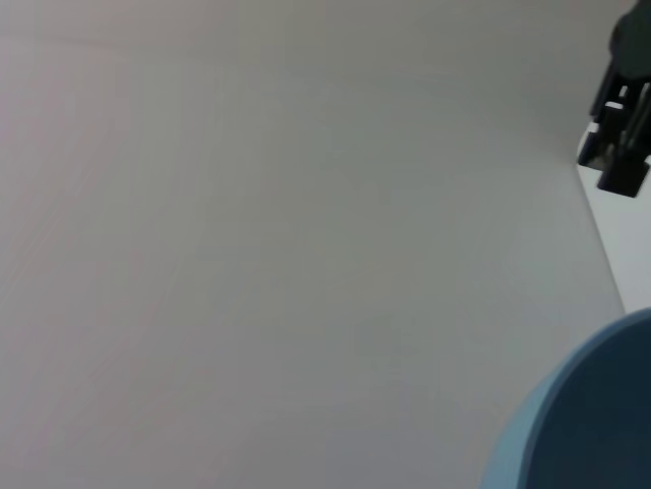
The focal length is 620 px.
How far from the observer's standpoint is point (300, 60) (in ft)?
2.500

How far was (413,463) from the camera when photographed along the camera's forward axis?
46.9 centimetres

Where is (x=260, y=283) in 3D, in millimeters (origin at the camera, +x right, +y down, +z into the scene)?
(-51, 32, 550)

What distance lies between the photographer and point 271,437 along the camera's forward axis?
18.28 inches

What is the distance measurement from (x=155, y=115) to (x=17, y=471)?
38.1 centimetres

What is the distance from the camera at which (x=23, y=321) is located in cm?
49.6

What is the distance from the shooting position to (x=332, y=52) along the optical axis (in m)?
0.781

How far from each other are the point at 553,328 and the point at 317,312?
218mm

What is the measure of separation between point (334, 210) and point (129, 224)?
7.71 inches

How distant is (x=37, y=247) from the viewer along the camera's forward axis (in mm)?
542

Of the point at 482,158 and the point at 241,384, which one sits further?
the point at 482,158

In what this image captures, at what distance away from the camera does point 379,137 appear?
0.704 m

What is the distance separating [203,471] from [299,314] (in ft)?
0.499

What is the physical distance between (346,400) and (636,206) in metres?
0.343

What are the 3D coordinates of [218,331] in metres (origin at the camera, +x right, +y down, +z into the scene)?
(-0.083, 0.070, 0.514)

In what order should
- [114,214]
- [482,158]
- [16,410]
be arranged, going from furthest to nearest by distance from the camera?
[482,158]
[114,214]
[16,410]

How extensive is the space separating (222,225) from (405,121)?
0.271 metres

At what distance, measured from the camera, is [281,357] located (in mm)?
508

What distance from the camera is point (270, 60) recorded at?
758 mm

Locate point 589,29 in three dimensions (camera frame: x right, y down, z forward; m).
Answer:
(0.390, -0.315, 0.902)

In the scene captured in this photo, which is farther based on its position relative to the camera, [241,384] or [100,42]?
[100,42]

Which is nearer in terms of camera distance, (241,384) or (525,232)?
(241,384)

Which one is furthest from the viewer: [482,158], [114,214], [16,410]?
[482,158]
